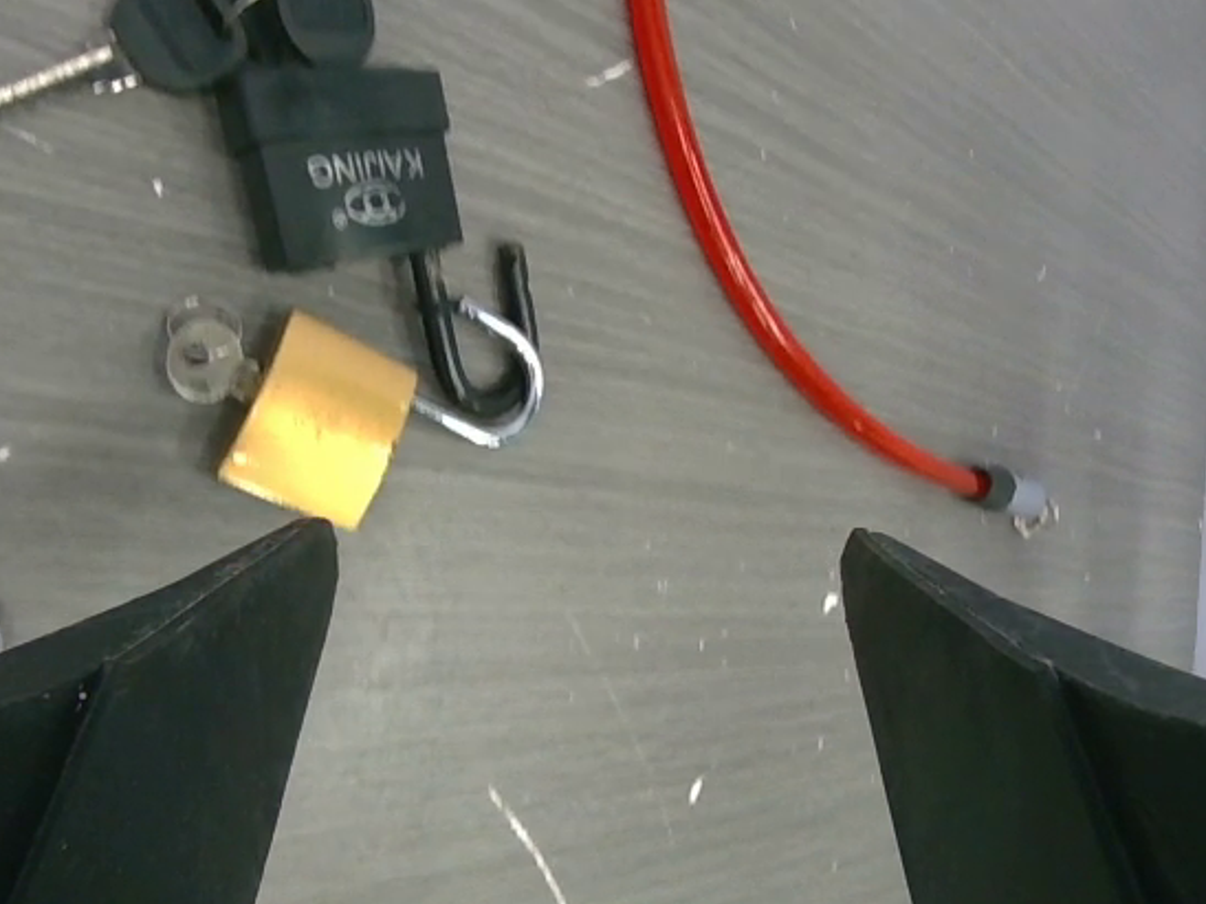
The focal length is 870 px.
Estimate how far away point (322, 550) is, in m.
0.143
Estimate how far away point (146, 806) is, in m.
0.087
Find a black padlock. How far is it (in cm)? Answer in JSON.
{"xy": [337, 148], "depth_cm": 21.5}
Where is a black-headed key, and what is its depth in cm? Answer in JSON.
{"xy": [174, 42], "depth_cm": 20.4}
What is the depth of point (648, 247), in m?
0.317
